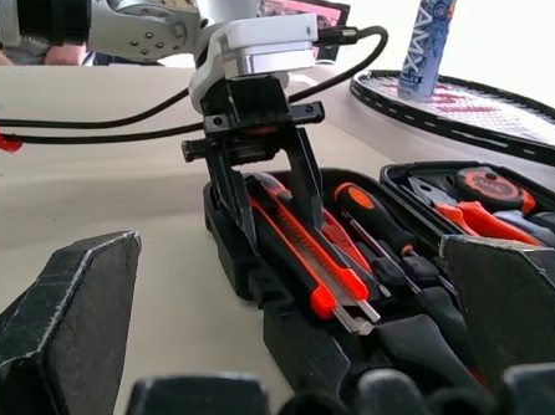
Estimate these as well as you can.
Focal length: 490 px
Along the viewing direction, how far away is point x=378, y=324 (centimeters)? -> 23.2
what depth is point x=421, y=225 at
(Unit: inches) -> 12.2
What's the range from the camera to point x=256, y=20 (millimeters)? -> 262
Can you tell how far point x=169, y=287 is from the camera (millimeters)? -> 257
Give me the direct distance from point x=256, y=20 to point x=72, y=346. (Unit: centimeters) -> 23.0
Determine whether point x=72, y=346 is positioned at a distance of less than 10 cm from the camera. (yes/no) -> yes
